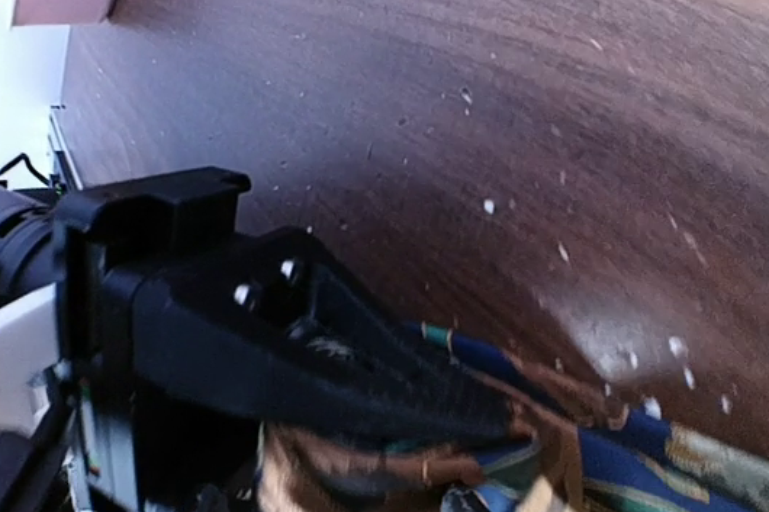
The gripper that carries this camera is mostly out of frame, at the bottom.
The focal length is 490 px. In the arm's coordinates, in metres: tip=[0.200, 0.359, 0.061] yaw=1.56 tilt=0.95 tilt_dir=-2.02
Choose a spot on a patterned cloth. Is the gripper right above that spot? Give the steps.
Patterned cloth: at (623, 501)
Going straight down, the gripper lands at: (472, 436)
Offset right in the picture ≈ 0.045 m
Offset up in the picture ≈ -0.005 m
Picture right, in the arm's axes = (cos(yaw), sin(yaw)) = (cos(1.56), sin(1.56)) = (0.011, 1.000)
Picture up, in the arm's axes = (-sin(yaw), cos(yaw)) = (-1.000, 0.011)
Move = offset right * picture right + offset up * picture up = 0.045 * (0.011, 1.000) + (-0.005) * (-1.000, 0.011) = (0.005, 0.045) m
New position = tip + move = (0.200, 0.359) + (0.005, 0.045) = (0.205, 0.404) m
Length of the move = sqrt(0.005^2 + 0.045^2) = 0.045 m
Lined up (within 0.02 m)? 0.045 >= 0.02, so no
